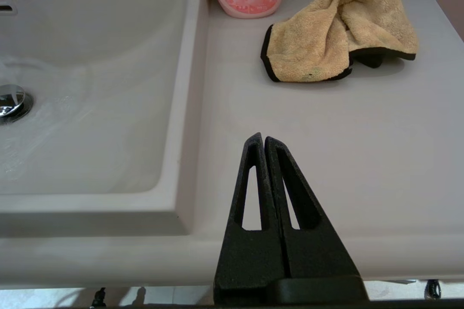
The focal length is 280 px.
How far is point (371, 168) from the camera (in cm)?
26.8
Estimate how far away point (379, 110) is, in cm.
30.7
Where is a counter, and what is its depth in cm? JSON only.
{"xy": [356, 149], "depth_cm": 28.0}
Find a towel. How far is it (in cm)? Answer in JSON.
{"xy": [335, 43], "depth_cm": 31.9}
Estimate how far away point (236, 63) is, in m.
0.355
